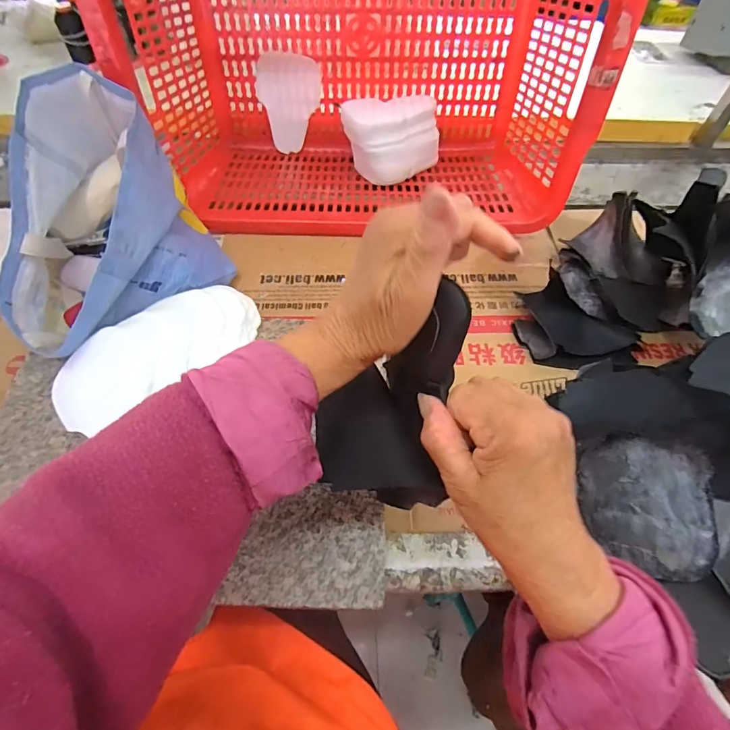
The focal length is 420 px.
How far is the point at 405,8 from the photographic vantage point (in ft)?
2.022

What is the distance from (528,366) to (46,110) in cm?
62.8

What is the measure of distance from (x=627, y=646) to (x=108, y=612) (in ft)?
0.780

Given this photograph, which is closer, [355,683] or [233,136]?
[355,683]

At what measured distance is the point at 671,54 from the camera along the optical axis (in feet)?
3.378

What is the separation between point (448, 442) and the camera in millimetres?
233

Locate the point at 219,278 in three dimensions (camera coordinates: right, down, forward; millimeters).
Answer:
(-180, -107, 524)

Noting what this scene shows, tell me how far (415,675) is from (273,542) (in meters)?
0.777

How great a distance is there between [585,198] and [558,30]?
0.769 feet

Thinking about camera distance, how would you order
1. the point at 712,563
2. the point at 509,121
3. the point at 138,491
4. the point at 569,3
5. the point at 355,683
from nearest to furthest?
1. the point at 138,491
2. the point at 712,563
3. the point at 355,683
4. the point at 569,3
5. the point at 509,121

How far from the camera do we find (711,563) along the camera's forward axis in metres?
0.333

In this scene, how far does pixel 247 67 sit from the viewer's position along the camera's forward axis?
0.660 metres

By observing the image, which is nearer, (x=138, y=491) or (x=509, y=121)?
(x=138, y=491)

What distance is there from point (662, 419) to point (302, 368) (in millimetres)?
322

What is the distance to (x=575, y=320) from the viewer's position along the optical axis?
0.523 metres

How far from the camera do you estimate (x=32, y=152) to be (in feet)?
1.490

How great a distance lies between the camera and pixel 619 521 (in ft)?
1.189

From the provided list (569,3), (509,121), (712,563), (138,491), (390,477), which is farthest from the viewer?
(509,121)

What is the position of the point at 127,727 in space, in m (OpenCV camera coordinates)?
(-0.116, 0.177, 0.207)

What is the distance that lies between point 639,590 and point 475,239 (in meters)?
0.205

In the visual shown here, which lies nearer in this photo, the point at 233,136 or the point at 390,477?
the point at 390,477

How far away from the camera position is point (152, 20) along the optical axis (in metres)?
0.523

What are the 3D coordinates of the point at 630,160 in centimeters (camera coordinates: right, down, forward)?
(49.4, -38.1, 78.6)
